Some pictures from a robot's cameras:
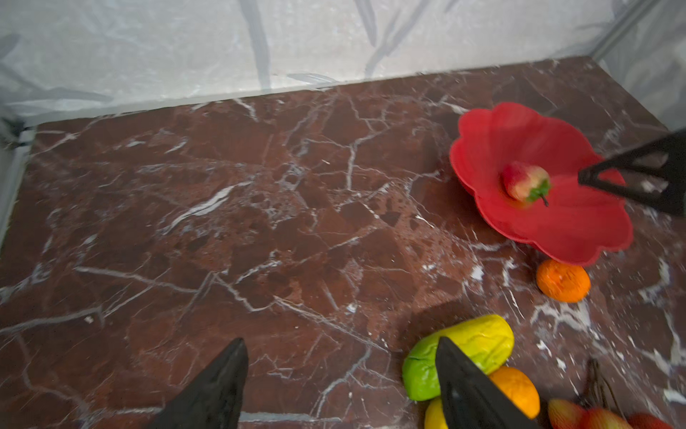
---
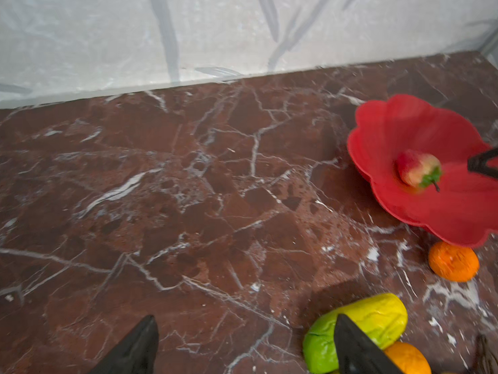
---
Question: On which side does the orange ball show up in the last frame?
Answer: right

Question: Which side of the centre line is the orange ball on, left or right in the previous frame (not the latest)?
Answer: right

